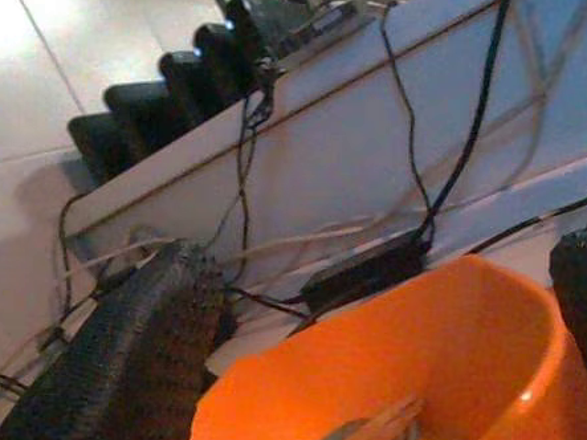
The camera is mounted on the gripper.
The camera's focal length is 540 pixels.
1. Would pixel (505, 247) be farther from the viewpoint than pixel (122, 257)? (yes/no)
No.
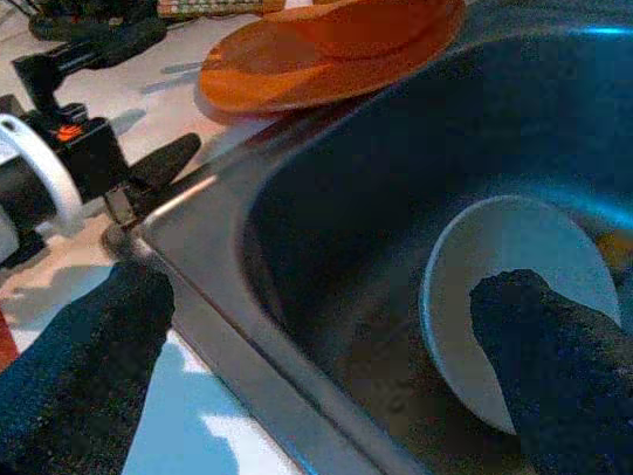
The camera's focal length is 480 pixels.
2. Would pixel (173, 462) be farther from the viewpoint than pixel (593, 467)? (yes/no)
Yes.
